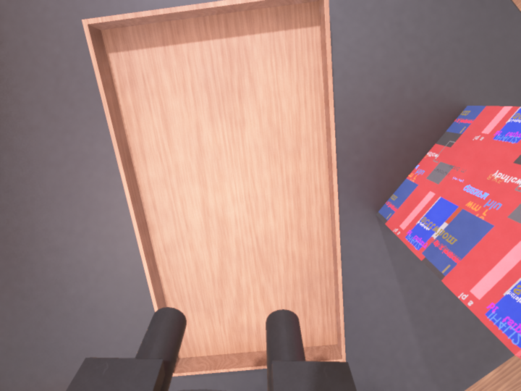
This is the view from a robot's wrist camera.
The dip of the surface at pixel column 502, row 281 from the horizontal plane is 90°.
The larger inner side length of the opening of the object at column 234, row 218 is 28cm.
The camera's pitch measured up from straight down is 17°.
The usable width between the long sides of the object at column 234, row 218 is 15cm.
